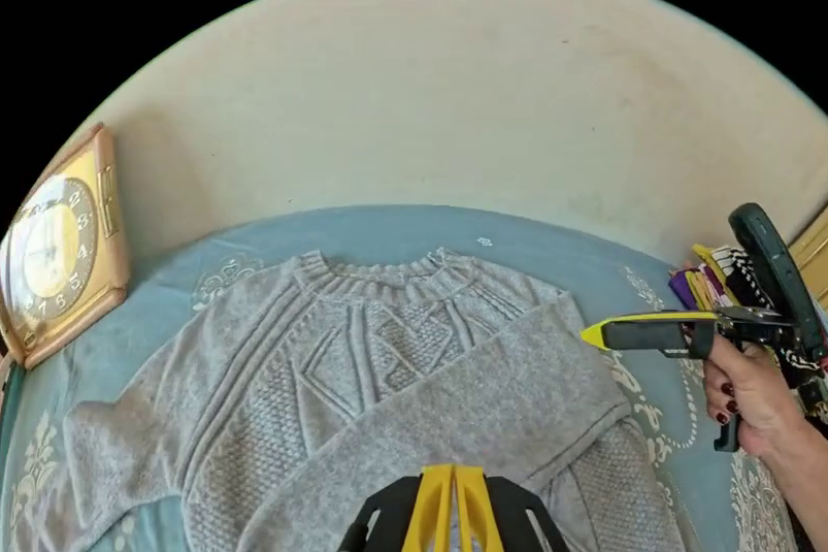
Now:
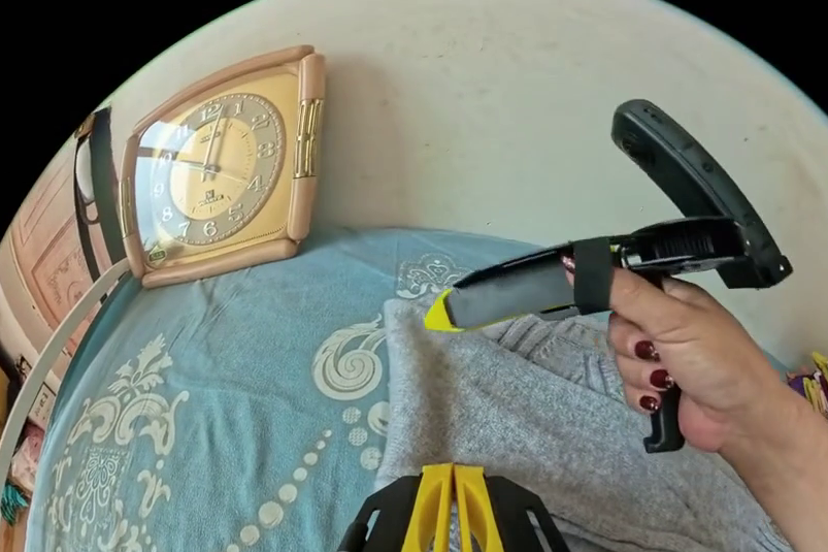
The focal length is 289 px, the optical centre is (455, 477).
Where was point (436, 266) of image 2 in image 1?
[229, 267]
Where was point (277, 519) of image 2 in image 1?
[131, 526]
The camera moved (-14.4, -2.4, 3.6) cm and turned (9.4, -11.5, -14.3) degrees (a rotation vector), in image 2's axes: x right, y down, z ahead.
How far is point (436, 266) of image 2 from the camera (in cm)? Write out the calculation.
Match in image 1: (229, 267)
Lens distortion: too large to triangulate
Depth: about 30.6 cm
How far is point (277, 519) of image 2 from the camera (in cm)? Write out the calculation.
Match in image 1: (131, 526)
Lens distortion: too large to triangulate
Depth: about 17.4 cm
